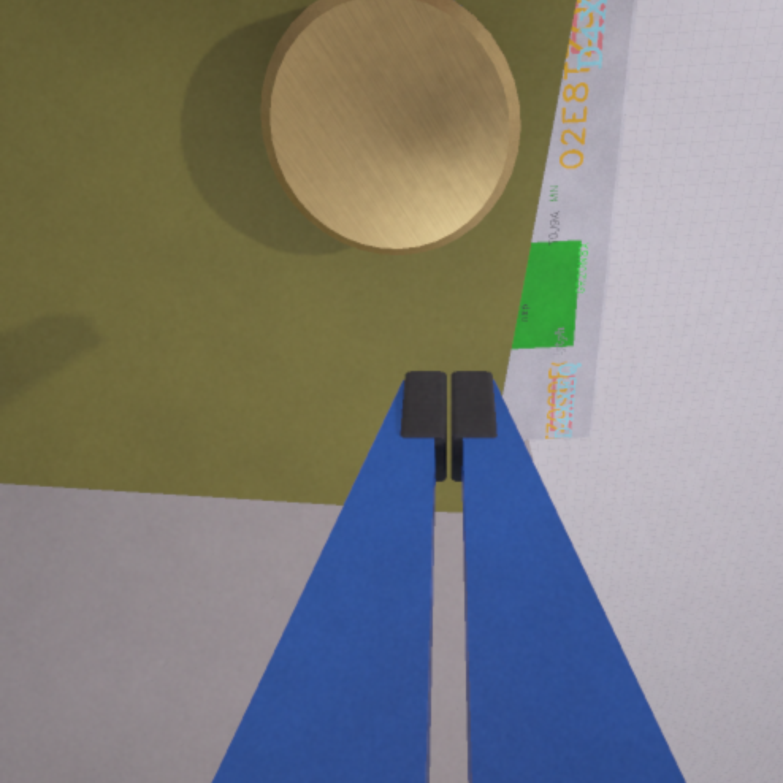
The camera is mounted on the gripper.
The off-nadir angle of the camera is 35 deg.
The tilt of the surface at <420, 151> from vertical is 90 deg.
